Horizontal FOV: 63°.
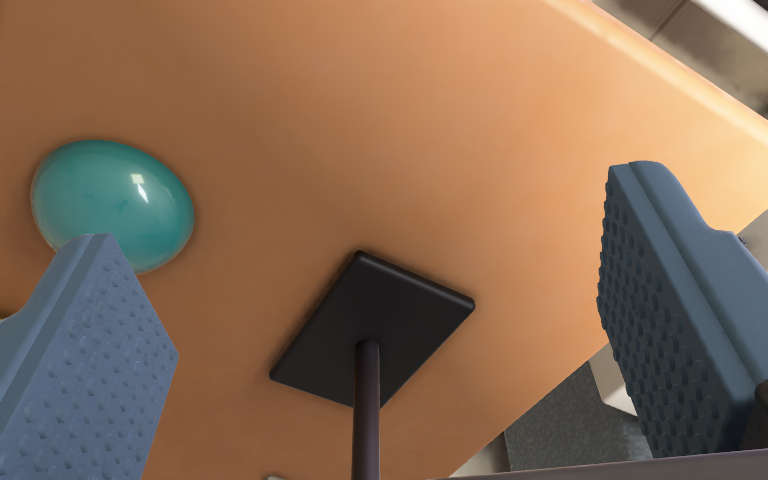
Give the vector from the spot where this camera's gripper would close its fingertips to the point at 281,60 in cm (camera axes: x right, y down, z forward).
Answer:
(-6.4, -12.4, 28.3)

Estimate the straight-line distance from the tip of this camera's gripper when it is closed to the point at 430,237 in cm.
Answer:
38.1

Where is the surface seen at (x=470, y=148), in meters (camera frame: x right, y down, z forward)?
(0.063, -0.066, 0.458)

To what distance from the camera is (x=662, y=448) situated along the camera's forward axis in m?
0.103

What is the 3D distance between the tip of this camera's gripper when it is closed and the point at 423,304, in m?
0.410

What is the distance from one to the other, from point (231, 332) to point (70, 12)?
11.71 inches

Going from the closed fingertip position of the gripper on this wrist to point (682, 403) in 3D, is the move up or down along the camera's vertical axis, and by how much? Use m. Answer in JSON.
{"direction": "down", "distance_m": 0.017}

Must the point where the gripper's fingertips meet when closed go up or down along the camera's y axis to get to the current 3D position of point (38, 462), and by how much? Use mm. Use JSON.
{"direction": "down", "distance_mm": 26}

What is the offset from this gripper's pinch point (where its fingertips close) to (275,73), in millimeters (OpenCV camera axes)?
(-69, -117, 289)

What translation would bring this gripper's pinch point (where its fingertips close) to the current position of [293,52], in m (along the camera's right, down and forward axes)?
(-0.056, -0.129, 0.280)

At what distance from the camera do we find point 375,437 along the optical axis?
1.605 ft

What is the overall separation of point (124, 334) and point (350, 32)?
319mm

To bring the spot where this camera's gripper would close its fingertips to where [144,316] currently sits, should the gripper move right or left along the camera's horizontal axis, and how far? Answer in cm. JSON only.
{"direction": "left", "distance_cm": 4.7}

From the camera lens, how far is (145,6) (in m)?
0.391

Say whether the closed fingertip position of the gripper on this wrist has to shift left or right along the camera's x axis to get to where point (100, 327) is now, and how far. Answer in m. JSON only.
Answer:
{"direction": "left", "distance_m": 0.049}

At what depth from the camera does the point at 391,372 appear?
593 millimetres

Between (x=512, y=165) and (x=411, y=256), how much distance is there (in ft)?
0.374

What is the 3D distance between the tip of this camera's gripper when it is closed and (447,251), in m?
0.392

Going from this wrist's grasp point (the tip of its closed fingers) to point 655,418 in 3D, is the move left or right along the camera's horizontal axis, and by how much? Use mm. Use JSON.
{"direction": "right", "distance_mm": 49}

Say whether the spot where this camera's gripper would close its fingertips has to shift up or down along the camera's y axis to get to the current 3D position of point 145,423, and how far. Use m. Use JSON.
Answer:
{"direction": "down", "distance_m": 0.030}
